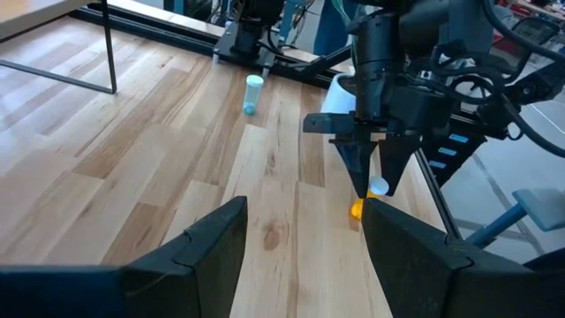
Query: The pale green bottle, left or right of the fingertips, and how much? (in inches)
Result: 2.4in to the left
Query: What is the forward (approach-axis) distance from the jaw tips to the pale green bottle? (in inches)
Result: 15.0in
